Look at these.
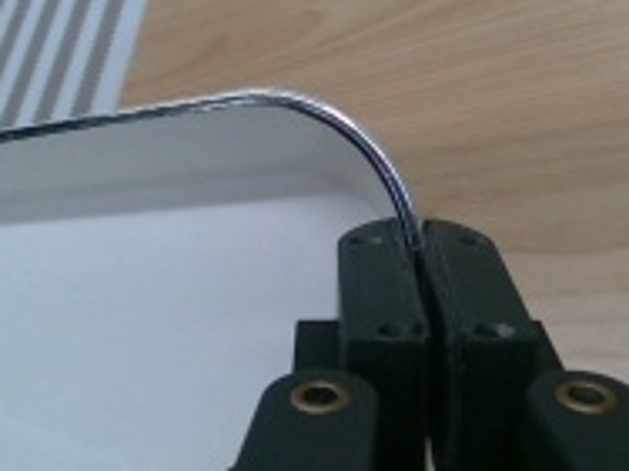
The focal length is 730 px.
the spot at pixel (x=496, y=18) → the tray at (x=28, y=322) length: 16.9 cm
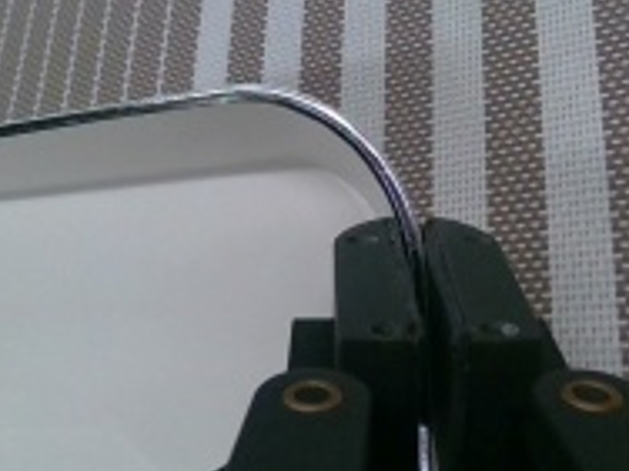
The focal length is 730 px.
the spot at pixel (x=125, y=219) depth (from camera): 14.4 cm
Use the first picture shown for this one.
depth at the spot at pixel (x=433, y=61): 23.8 cm
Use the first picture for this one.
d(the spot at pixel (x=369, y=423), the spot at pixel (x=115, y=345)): 8.6 cm
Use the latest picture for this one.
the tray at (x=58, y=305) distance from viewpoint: 14.7 cm
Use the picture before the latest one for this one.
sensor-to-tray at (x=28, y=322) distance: 15.4 cm
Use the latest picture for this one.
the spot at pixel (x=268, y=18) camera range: 18.6 cm
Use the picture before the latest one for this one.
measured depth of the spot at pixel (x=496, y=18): 23.5 cm
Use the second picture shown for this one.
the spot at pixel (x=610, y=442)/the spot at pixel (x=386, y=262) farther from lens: The spot at pixel (x=386, y=262)
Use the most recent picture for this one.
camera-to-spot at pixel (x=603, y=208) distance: 12.7 cm
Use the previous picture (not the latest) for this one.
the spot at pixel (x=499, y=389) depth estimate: 7.2 cm
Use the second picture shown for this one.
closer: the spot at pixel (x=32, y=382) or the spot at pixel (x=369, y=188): The spot at pixel (x=369, y=188)
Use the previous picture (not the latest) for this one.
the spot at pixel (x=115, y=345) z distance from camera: 13.8 cm
